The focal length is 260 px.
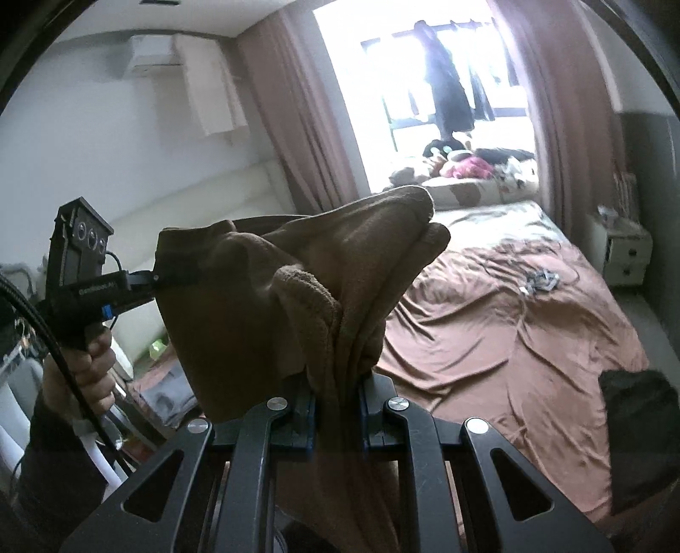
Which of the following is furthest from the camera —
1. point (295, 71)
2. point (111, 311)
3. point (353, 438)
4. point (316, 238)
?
point (295, 71)

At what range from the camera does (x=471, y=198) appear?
155.0 cm

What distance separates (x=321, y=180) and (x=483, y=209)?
1.10 meters

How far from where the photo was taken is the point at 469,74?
4.467 feet

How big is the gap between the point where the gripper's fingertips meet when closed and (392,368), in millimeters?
525

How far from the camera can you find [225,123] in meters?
1.49

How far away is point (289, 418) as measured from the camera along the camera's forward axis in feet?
0.26

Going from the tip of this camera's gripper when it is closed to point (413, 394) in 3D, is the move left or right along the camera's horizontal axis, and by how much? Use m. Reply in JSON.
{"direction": "right", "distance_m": 0.165}

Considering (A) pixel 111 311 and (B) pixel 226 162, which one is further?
(B) pixel 226 162

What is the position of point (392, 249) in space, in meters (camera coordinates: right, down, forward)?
(0.022, -0.016, 0.104)

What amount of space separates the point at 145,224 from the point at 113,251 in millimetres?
240

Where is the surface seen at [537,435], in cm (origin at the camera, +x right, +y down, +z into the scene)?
(33.8, 24.3, 31.2)

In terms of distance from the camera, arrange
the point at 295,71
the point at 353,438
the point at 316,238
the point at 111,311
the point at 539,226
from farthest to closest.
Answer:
the point at 295,71
the point at 539,226
the point at 111,311
the point at 316,238
the point at 353,438

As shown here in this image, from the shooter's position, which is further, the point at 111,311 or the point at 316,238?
the point at 111,311

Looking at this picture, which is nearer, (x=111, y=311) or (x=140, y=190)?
(x=111, y=311)

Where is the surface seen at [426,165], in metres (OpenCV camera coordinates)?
(0.686, -0.939, 1.811)

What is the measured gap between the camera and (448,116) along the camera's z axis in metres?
1.63

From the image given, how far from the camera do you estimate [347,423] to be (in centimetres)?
9.4

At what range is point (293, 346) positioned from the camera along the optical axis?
0.12m

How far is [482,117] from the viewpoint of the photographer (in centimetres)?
163.2

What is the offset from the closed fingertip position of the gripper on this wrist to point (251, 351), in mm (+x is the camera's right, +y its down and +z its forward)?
(-47, -3, 14)

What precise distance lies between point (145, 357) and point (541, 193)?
7.775 feet

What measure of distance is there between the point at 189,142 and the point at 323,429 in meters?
1.83

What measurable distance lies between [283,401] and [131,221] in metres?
1.49

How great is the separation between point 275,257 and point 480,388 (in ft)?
1.71

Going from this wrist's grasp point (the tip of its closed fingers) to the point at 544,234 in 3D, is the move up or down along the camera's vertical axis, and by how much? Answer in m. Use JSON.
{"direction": "up", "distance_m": 0.290}

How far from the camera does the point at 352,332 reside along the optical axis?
9.7 centimetres
